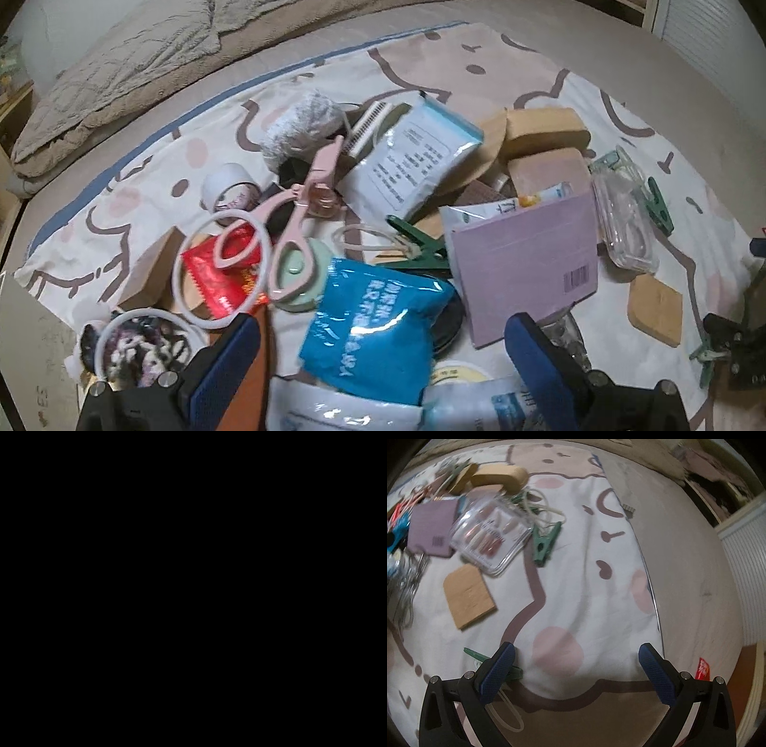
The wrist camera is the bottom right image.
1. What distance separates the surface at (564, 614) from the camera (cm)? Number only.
11.8
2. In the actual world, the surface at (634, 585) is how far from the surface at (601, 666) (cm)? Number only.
8.3
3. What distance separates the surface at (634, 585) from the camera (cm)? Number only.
13.7
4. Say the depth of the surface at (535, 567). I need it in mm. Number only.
123
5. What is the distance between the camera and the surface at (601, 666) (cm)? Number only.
10.9
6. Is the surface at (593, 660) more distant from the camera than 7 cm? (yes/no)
yes
